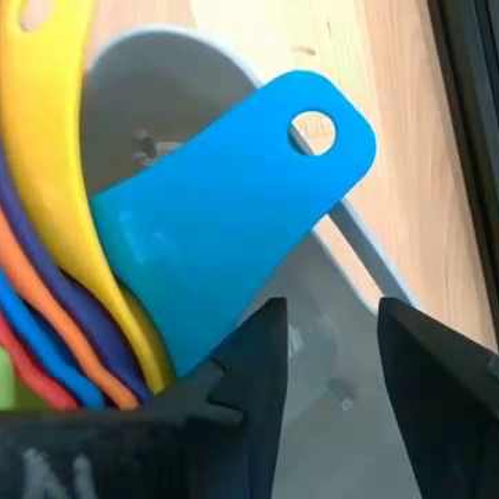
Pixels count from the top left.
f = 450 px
(1) Work out how far left or right the purple cup at (x=56, y=275) is from the claw. Answer in centimeters.
Solution: left 6
(2) In gripper terms, how much left/right and up/down until the tool tip points at the light blue cup at (x=218, y=208)? Answer in centimeters.
Solution: left 2 / up 3
(3) wrist view, how much up or down to line the jaws with the purple cup at (x=56, y=275)? Answer in centimeters.
Solution: up 2
